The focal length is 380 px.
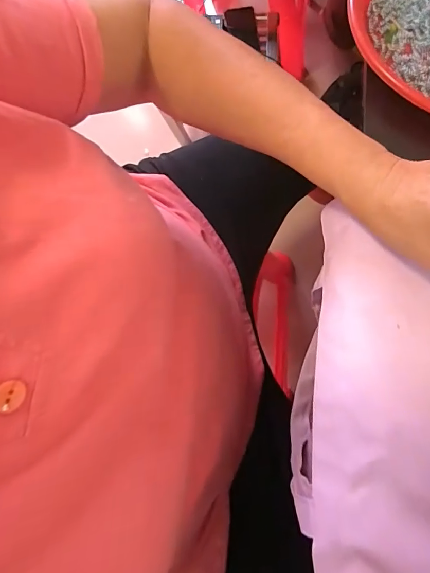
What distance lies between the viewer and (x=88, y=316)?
8.69 inches

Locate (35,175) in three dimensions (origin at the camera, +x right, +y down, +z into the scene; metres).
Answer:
(-0.088, -0.061, 0.207)

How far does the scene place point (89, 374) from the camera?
22.4 cm

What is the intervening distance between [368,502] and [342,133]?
0.737 feet

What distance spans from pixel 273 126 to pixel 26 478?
0.223 meters

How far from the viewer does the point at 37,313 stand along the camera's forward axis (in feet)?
0.674

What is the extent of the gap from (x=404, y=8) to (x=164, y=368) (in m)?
0.351

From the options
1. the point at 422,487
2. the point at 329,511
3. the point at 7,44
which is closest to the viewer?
the point at 7,44

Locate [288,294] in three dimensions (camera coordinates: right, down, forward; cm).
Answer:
(18.5, 0.5, 91.6)

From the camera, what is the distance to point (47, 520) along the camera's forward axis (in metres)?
0.206

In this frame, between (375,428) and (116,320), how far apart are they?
0.167 meters

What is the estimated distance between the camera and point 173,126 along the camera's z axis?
103.5cm

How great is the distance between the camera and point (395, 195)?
0.210 metres

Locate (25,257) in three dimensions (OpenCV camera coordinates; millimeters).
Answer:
(-84, -19, 201)

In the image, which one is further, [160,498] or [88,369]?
[160,498]

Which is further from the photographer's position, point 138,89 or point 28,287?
point 138,89

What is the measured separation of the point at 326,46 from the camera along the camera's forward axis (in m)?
0.961

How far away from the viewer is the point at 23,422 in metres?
0.207

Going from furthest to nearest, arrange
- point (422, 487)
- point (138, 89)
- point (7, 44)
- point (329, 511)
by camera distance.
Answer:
point (138, 89) > point (329, 511) > point (422, 487) > point (7, 44)

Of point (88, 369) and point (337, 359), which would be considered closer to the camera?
point (88, 369)

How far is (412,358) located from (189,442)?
0.151 m

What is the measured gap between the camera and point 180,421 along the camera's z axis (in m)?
0.274

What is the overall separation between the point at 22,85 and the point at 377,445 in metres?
0.293
